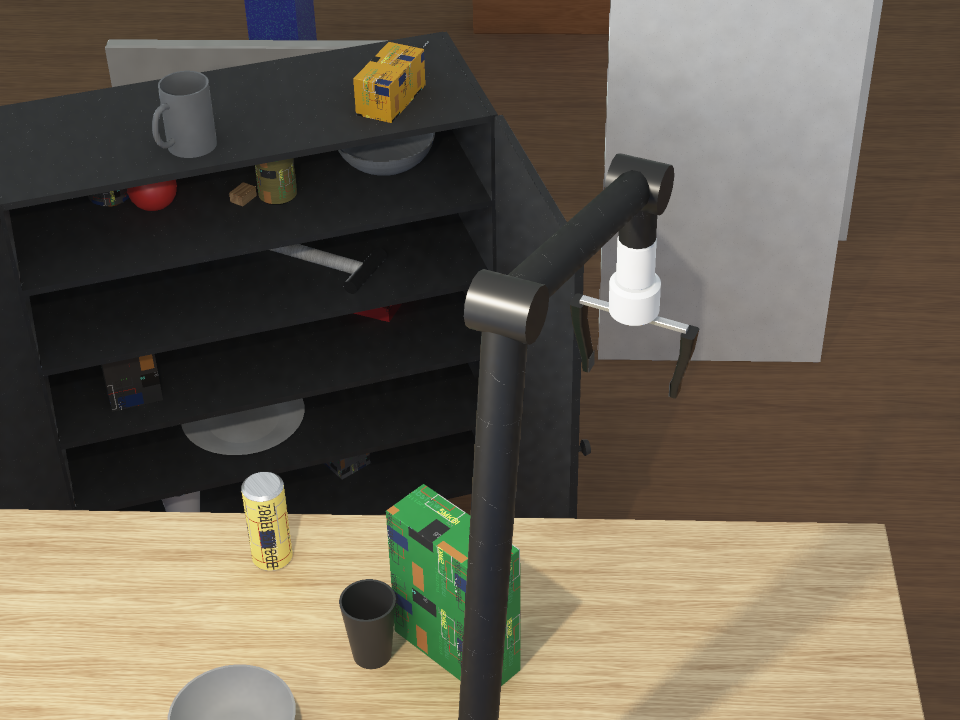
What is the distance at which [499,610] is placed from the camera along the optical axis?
62.30 inches

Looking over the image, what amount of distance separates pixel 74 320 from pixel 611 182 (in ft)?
4.726

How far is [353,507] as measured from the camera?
10.529 ft

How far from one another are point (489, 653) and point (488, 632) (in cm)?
2.7

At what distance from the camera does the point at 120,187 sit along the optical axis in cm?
259.0

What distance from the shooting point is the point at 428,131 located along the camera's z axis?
2.699m

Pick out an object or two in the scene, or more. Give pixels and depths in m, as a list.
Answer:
- can (267,521): 2.088 m

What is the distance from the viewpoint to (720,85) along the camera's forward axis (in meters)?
3.112

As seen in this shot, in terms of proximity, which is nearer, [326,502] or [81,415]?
[81,415]

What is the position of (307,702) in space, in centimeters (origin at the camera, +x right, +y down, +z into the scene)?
(-20.7, 41.0, 198.6)

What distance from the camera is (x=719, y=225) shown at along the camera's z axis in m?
3.316

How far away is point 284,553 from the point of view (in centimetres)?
213.7

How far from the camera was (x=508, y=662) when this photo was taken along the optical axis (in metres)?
1.984

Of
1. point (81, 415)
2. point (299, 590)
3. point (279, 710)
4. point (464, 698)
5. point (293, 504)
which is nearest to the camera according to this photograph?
point (464, 698)

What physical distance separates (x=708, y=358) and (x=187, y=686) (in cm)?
182.7

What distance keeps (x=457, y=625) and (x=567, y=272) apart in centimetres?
60.2

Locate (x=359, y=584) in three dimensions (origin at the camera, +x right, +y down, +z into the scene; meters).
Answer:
(-0.145, 0.271, 2.002)

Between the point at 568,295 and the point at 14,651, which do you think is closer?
the point at 14,651
